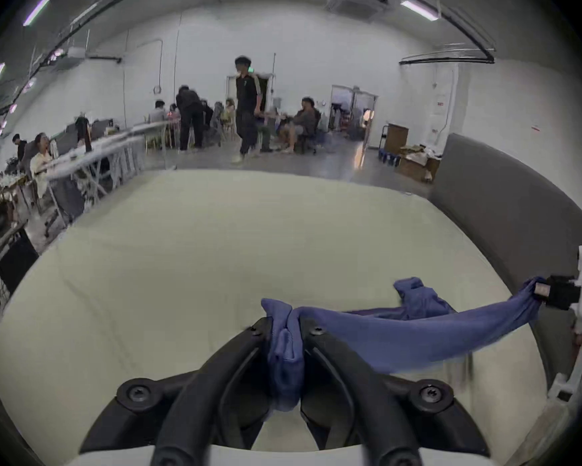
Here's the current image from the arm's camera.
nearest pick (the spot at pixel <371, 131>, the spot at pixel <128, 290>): spot at pixel <128, 290>
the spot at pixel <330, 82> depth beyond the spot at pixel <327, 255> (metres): 4.49
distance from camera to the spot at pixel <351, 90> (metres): 5.18
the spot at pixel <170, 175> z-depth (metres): 0.91
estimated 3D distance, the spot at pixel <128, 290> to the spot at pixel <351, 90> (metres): 7.45
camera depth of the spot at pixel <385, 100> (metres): 5.29
